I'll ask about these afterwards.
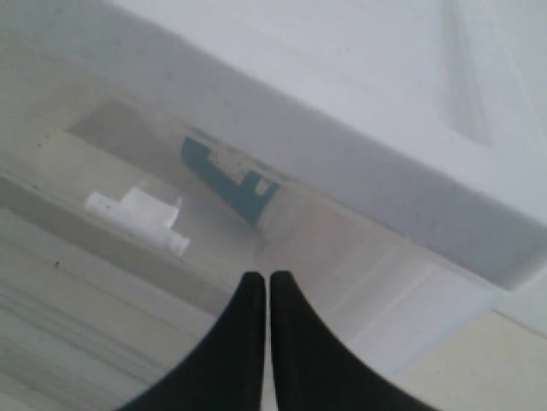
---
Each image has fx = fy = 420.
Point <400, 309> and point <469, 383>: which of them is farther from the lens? Point <469, 383>.
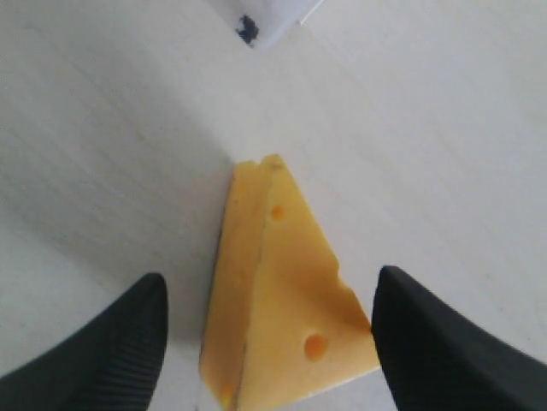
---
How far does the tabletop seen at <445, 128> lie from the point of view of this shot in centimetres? Approx. 17.6 cm.
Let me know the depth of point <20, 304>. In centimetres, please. Approx. 12.7 cm.
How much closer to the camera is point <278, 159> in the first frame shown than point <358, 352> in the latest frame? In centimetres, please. 2.6 cm.
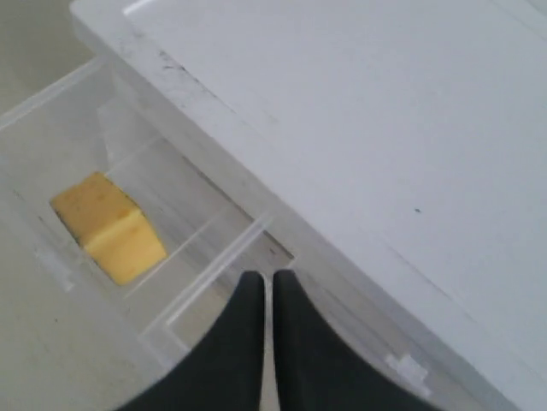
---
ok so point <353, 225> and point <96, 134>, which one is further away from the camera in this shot Point <96, 134>.
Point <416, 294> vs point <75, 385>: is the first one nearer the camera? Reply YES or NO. YES.
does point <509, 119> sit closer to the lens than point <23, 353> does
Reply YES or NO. YES.
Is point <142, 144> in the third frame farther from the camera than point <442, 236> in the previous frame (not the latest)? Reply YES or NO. YES.
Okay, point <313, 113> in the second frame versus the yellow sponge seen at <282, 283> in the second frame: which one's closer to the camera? The yellow sponge seen at <282, 283> in the second frame.
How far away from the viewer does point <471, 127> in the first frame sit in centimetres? Approx. 10.3 cm.
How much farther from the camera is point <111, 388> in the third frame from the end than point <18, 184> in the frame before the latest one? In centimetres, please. 7.0 cm.
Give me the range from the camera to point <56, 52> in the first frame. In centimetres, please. Approx. 8.8 cm.
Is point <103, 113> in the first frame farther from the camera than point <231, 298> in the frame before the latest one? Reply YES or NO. YES.
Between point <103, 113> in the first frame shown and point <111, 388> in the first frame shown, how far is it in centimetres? Approx. 12.9 cm.
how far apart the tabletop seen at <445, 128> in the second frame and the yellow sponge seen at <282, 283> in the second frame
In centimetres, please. Approx. 10.7 cm.
